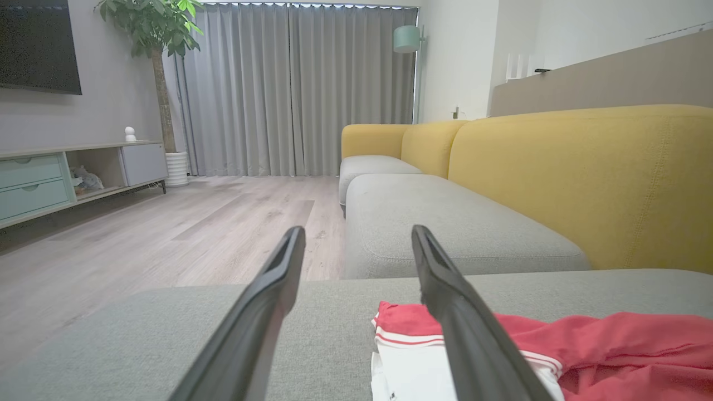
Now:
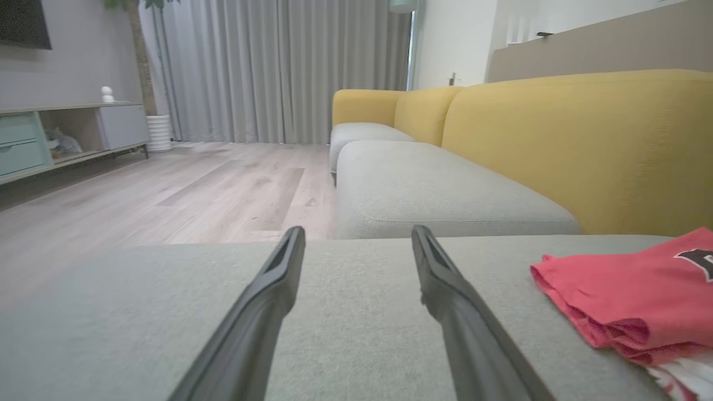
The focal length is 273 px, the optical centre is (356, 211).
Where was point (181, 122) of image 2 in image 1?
[198, 158]
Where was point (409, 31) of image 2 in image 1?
[413, 69]
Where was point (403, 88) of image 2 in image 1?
[409, 121]
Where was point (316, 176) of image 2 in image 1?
[326, 208]
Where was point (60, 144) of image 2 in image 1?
[83, 181]
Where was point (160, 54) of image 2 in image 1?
[180, 96]
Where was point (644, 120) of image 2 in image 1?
[643, 154]
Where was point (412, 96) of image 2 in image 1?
[417, 129]
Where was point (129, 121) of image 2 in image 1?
[149, 158]
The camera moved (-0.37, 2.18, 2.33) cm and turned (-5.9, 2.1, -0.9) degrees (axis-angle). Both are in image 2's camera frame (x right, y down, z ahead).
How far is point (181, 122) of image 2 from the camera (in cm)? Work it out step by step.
Same point in image 1: (198, 158)
Lens distortion: small
Without the rotation = (198, 158) rotated by (5.9, -2.1, 0.9) degrees = (181, 124)
Parallax in y = 124 - 122 = 2 px, too small to triangulate
Depth by eye: about 328.9 cm
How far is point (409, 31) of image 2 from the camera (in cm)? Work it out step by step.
Same point in image 1: (413, 69)
Lens distortion: small
Without the rotation = (413, 69) rotated by (5.9, -2.1, 0.9) degrees = (408, 33)
Parallax in y = 33 - 31 = 2 px, too small to triangulate
Depth by eye: about 317.1 cm
